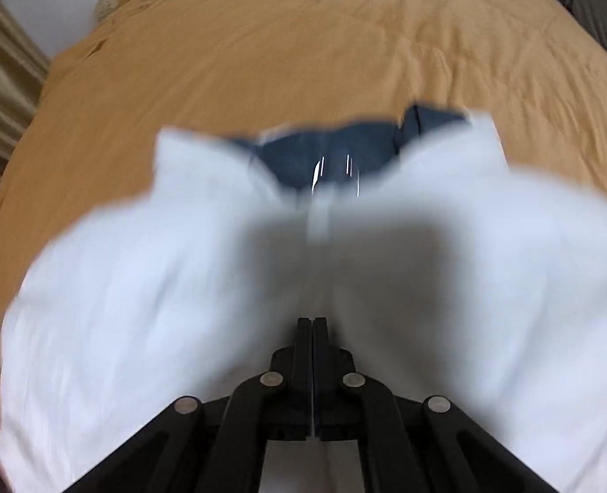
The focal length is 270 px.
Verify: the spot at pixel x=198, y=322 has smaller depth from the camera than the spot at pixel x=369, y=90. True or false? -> True.
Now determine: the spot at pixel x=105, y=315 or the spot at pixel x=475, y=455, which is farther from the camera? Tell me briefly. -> My answer is the spot at pixel x=105, y=315.
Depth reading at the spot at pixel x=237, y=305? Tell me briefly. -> 124mm.
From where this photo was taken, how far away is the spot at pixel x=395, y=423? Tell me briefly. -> Approximately 54mm.
